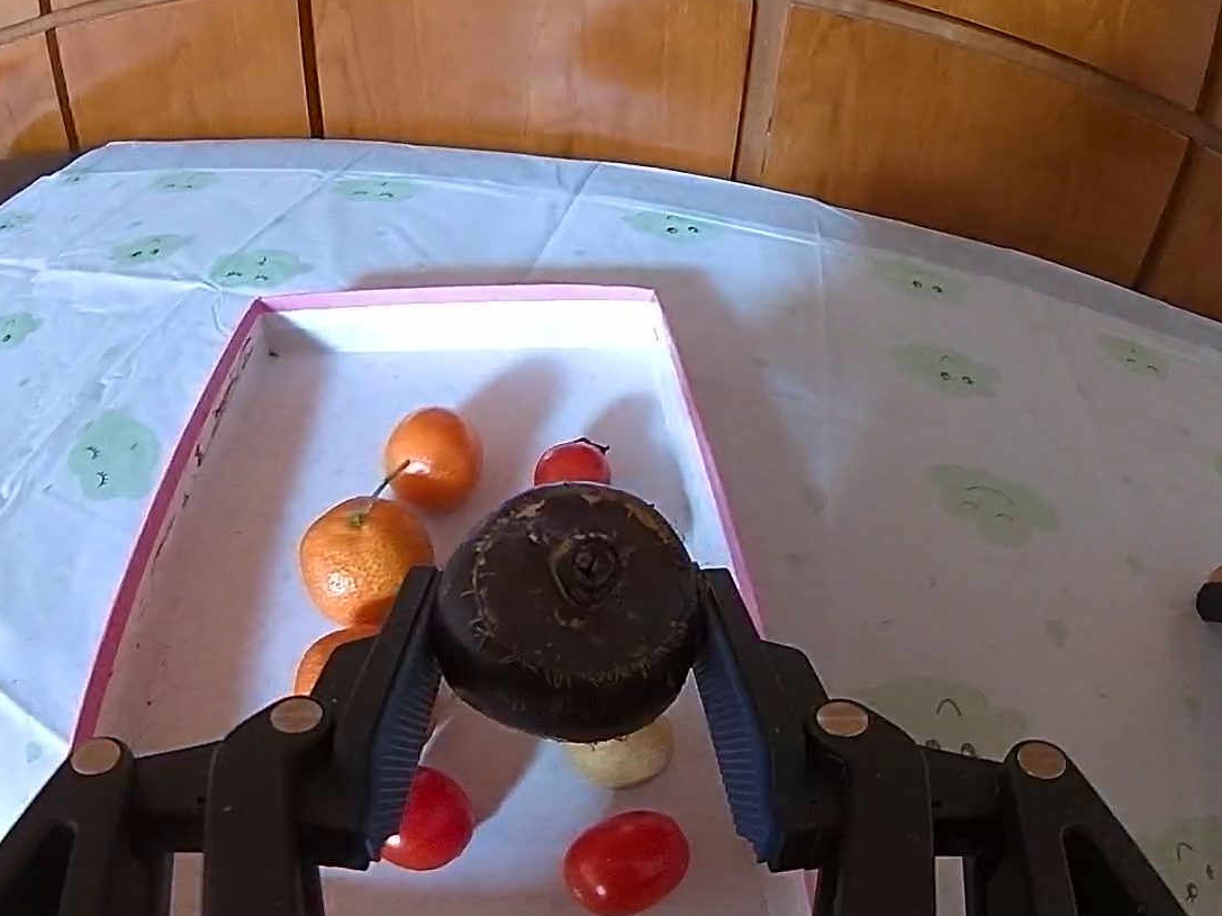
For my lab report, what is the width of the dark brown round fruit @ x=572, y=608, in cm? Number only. 4
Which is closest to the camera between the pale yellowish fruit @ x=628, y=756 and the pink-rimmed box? pale yellowish fruit
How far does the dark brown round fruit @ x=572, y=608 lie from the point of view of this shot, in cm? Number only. 10
